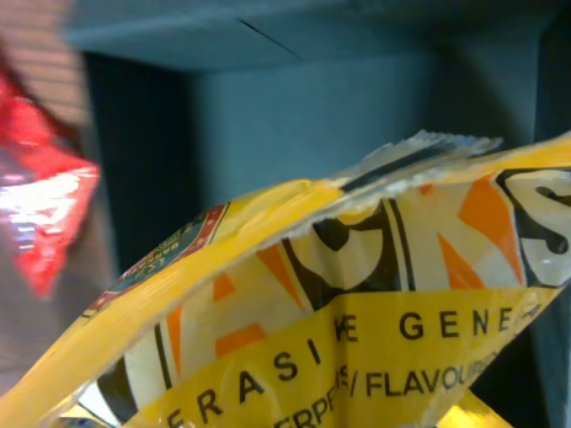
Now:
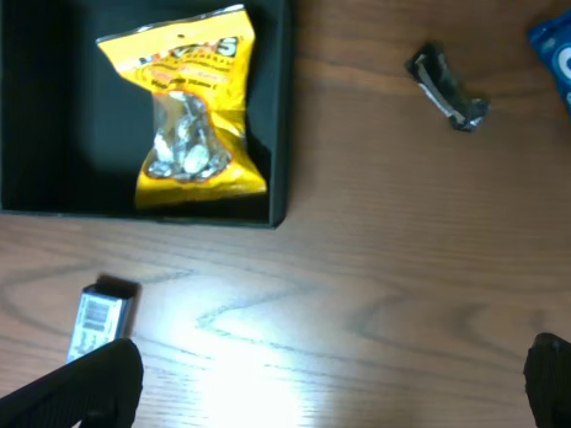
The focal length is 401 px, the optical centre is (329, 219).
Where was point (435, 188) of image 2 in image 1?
out of view
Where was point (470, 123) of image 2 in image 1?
out of view
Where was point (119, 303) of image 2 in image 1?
out of view
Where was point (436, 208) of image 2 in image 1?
out of view
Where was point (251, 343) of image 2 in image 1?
out of view
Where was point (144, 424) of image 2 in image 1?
out of view
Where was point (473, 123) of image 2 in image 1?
out of view
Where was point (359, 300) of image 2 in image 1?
out of view
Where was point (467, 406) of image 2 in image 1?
out of view
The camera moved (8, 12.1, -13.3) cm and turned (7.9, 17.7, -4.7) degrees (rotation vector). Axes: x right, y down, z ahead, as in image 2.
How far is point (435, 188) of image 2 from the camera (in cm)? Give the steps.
In image 1: out of view, so can't triangulate
Estimated depth ≈ 36.7 cm
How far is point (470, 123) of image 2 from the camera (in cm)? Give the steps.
In image 1: out of view, so can't triangulate
Estimated depth ≈ 34.8 cm
